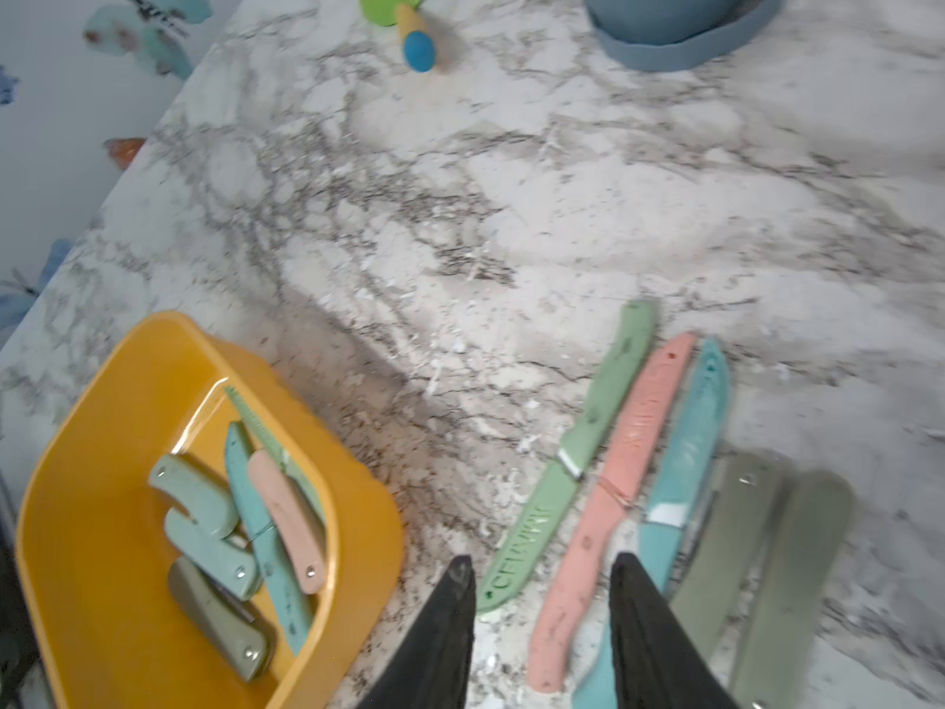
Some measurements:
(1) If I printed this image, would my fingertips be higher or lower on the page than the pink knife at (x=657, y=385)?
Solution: Lower
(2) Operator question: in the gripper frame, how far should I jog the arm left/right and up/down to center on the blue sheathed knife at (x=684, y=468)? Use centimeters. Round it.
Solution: Right by 7 centimeters, down by 4 centimeters
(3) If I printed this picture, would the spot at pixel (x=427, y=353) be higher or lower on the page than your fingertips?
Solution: Higher
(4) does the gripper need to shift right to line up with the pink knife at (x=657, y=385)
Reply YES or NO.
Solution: YES
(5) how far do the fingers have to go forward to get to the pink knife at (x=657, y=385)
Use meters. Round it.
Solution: 0.11 meters
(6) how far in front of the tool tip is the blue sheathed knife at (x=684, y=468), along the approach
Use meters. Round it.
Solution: 0.08 meters
